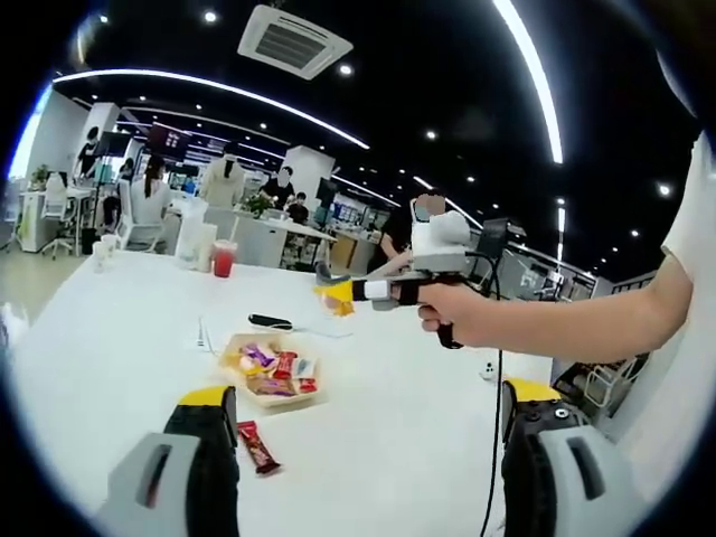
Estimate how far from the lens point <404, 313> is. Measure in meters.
1.05
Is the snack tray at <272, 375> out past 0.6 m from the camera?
No
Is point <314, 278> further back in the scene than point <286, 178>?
No
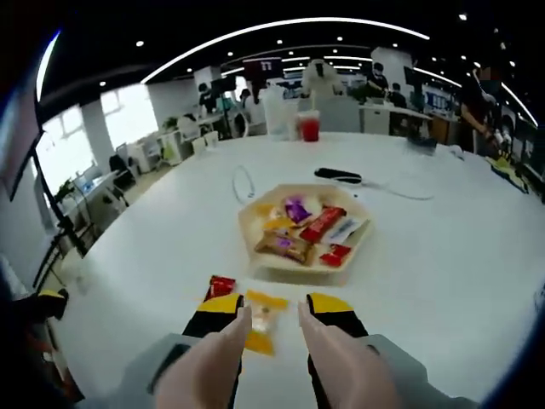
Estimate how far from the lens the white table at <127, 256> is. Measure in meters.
0.30
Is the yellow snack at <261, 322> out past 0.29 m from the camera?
No
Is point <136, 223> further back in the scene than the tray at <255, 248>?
Yes
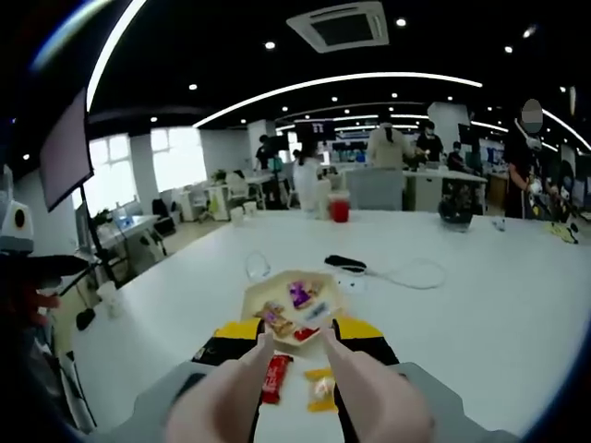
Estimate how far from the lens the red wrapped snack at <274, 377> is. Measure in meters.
0.22
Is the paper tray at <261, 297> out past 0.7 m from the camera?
No
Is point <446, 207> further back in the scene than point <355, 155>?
No
